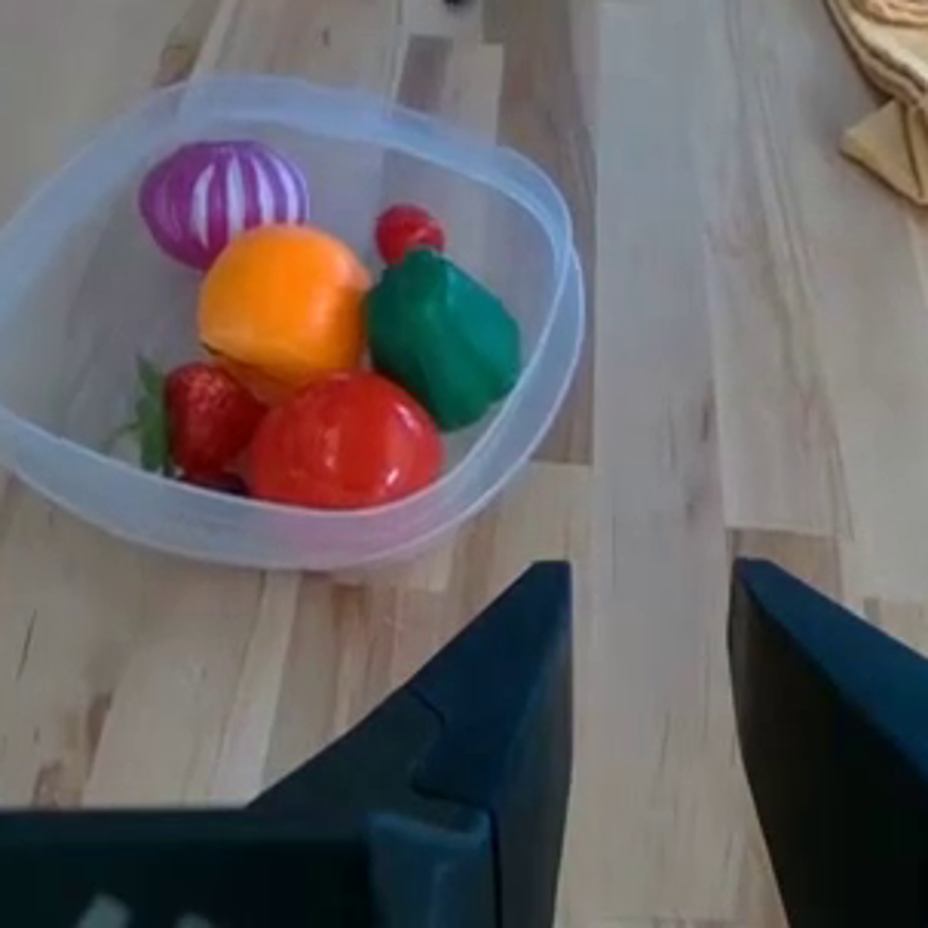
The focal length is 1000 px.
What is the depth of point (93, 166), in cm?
37.7
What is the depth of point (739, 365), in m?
0.365
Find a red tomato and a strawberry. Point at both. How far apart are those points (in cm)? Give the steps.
Red tomato: pixel (341, 442), depth ≈ 27.6 cm
Strawberry: pixel (203, 414), depth ≈ 29.3 cm
Gap in the image plane ≈ 4.5 cm
Depth gap = 29.3 - 27.6 = 1.7 cm
Straight-line distance = sqrt(gap in the image plane^2 + depth gap^2) = sqrt(4.5^2 + 1.7^2) = 4.8 cm
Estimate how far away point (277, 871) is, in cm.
3.5
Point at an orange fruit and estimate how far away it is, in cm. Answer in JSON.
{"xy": [283, 304], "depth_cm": 29.0}
